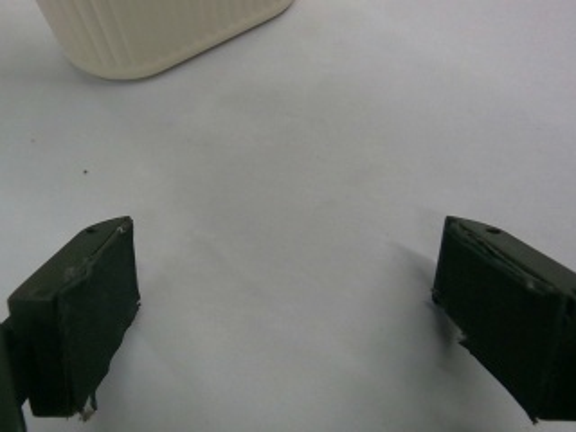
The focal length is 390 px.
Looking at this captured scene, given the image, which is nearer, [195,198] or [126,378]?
[126,378]

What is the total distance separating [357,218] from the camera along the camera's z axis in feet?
0.38

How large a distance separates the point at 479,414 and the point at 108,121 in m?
0.13

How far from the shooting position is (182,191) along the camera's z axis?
11.6 centimetres

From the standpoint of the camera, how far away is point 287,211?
4.51 inches

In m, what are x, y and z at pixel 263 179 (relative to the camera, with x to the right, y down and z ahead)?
(-0.008, -0.011, 0.119)

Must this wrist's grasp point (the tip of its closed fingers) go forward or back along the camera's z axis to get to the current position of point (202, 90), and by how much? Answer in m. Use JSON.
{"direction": "forward", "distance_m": 0.021}

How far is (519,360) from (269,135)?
0.290 feet

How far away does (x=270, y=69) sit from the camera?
139 mm

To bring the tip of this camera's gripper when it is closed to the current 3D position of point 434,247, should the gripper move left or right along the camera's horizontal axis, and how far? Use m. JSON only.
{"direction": "right", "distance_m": 0.042}

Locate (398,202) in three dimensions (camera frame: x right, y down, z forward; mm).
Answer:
(32, -4, 118)

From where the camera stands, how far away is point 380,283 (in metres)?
0.11

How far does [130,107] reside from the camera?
12.9 cm

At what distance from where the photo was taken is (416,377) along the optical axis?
0.10 metres

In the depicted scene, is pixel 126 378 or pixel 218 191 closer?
pixel 126 378

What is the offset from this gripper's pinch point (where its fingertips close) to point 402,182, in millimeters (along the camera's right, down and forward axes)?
(36, -16, 9)

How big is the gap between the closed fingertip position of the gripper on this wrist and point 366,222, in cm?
2.5

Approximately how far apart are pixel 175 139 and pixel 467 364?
10.3 centimetres

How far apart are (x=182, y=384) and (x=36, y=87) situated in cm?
11.4

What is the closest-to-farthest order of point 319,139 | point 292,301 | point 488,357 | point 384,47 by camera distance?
point 488,357 → point 292,301 → point 319,139 → point 384,47

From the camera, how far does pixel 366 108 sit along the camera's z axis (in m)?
0.13

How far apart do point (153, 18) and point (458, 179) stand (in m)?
0.11

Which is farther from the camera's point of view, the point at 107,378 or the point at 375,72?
the point at 375,72

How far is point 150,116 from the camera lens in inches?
5.02

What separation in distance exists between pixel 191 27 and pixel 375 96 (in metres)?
0.07

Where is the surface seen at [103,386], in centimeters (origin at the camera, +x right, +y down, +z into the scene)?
(-4.5, 4.1, 9.1)

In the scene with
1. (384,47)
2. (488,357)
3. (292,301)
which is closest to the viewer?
(488,357)
